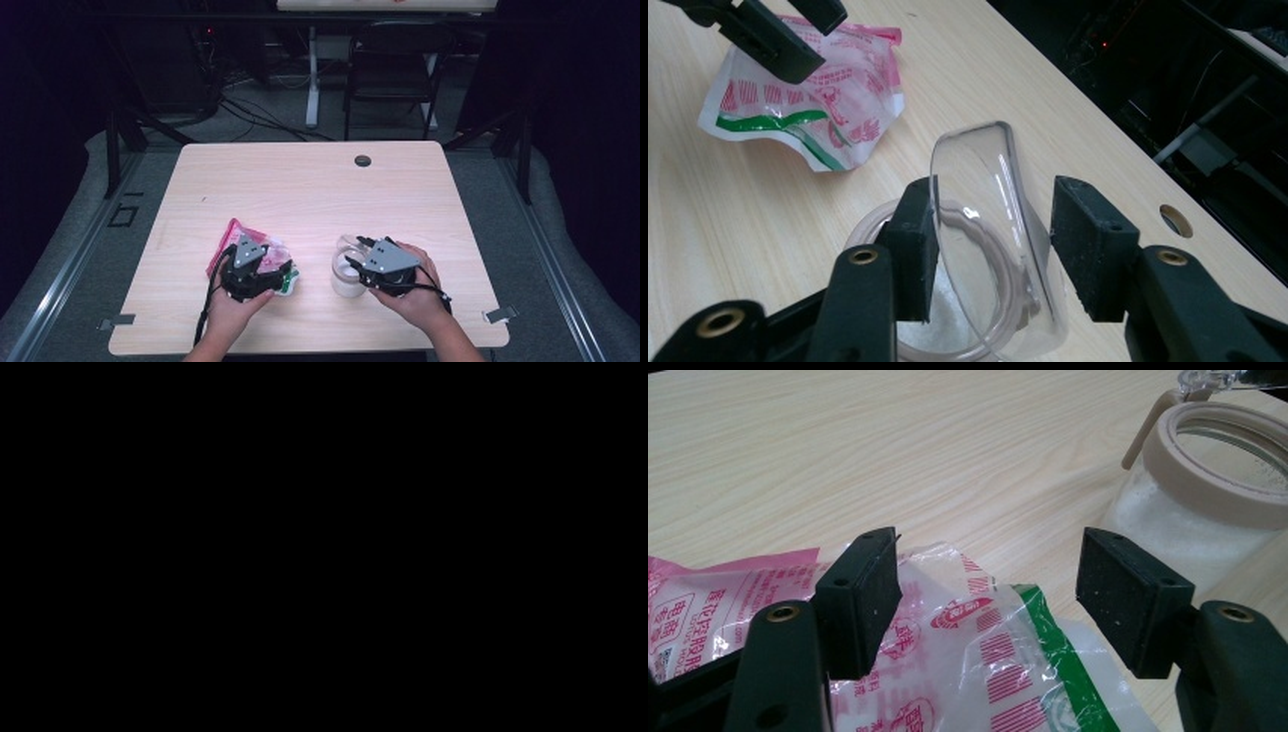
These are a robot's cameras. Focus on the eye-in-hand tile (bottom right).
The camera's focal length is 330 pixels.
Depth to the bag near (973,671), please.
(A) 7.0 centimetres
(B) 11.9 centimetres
B
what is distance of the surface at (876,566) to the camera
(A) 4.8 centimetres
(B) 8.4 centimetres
B
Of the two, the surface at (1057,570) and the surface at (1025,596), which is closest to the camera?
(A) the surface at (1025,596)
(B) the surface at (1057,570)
A
